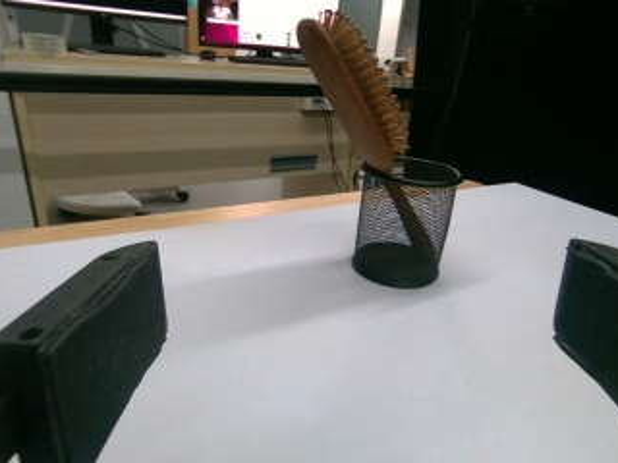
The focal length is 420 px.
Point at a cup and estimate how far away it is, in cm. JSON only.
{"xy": [408, 195], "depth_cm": 33.8}
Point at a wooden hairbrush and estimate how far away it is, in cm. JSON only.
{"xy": [338, 56], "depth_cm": 28.3}
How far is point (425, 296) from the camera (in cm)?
36.1
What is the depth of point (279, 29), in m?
1.78
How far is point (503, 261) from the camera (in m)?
0.44
